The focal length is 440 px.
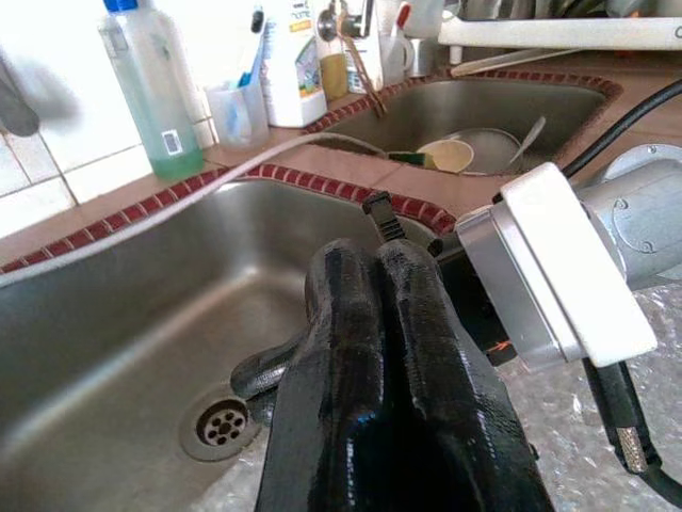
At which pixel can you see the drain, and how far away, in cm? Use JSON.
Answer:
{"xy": [222, 424], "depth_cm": 43.1}

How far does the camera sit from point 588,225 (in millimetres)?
102

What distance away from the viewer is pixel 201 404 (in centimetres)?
44.9

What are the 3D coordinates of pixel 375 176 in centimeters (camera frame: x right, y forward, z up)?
(3.3, 47.0, 8.9)

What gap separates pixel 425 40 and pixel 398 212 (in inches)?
20.53

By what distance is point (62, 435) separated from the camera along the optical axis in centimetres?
42.0

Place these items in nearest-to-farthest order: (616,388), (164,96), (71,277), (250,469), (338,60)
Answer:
(616,388), (250,469), (71,277), (164,96), (338,60)

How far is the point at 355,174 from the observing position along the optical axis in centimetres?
48.0

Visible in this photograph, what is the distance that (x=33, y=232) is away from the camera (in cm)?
44.3

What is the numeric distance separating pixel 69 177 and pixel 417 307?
0.519 metres

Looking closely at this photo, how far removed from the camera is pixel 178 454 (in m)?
0.406

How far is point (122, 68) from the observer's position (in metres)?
0.443

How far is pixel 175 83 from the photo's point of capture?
0.477m

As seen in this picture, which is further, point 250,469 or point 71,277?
point 71,277

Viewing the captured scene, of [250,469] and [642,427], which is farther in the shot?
[250,469]

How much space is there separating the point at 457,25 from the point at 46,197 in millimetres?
711

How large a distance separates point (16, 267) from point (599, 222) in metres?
0.463

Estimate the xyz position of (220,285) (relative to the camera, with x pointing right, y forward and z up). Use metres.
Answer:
(-0.161, 0.553, -0.035)
